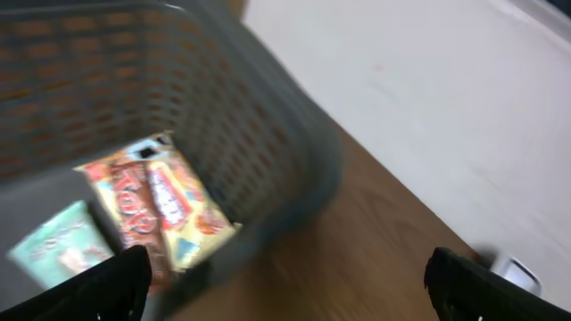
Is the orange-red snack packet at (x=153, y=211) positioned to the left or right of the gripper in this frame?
left
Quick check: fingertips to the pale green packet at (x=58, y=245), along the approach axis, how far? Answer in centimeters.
18.3
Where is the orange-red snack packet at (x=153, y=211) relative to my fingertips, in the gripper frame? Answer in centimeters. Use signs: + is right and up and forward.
(-17.6, -15.4, 23.8)
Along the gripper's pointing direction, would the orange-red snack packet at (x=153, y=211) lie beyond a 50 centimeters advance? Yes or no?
No.
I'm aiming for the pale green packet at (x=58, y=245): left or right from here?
left
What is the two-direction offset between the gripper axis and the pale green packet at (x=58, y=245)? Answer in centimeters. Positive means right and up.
(-26.5, -16.2)
